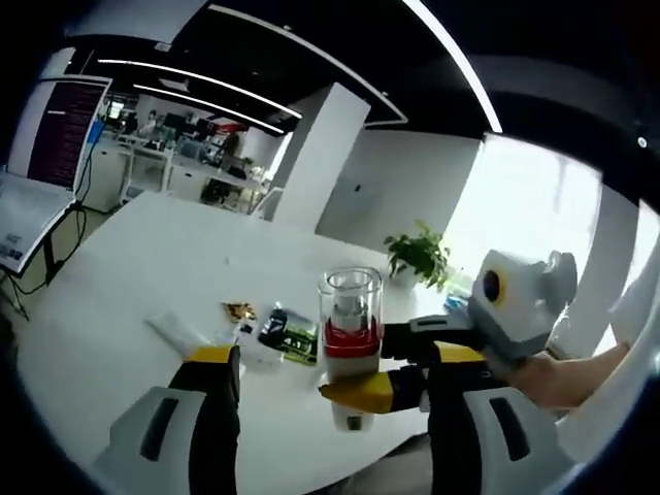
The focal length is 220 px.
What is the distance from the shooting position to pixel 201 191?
202.4 cm

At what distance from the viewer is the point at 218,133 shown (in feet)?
13.53

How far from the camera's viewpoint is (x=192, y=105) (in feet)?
12.98

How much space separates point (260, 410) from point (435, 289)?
4.677 feet

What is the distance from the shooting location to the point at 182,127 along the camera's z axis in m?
3.75

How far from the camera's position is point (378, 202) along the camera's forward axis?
10.909 feet

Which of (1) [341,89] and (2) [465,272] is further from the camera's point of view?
(1) [341,89]

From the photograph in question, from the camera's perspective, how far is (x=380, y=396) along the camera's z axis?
0.355ft

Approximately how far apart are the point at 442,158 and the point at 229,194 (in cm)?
348.5

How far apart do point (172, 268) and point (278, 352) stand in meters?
0.34

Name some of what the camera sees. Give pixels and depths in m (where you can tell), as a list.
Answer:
- small gold wrapper (239, 309): 0.423 m
- dark green sachet (294, 335): 0.424 m
- round white table (124, 258)
- plant (418, 253): 1.048 m
- white tube (175, 330): 0.280 m

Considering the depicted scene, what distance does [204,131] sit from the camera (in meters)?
3.93

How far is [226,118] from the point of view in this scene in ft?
15.62

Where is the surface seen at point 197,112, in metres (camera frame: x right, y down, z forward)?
(-3.532, -3.458, 4.000)

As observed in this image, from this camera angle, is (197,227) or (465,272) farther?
(465,272)

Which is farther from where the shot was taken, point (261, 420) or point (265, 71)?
point (265, 71)

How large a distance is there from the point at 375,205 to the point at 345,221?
2.139 feet

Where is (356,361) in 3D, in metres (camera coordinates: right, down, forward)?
(0.014, 0.073, 0.126)
